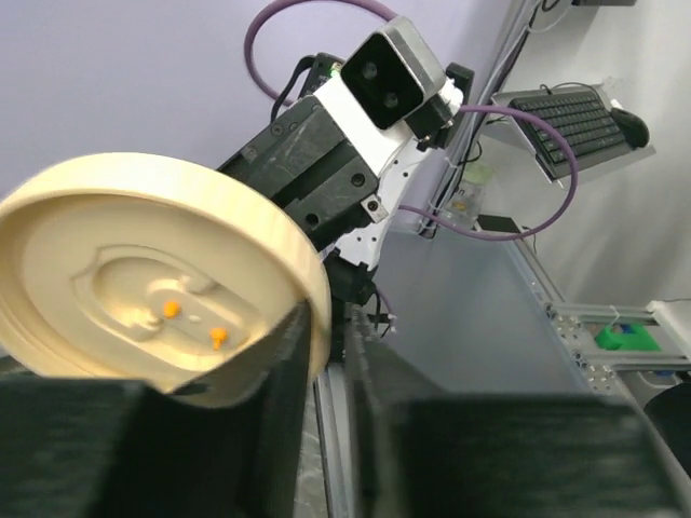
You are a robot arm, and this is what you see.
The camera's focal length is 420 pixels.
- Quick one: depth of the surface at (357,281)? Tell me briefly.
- It's roughly 62.0 cm from the lens.
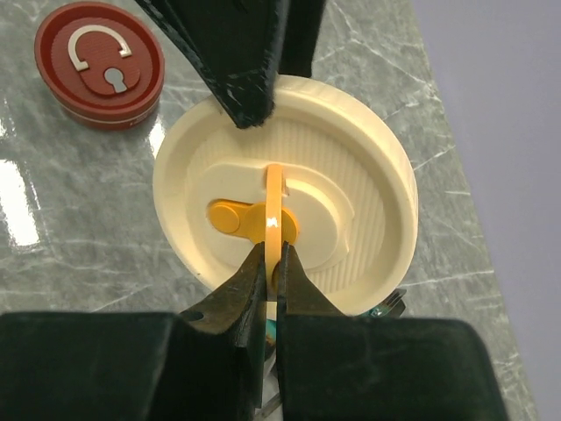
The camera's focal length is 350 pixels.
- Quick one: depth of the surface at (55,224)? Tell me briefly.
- It's roughly 36.3 cm from the lens.
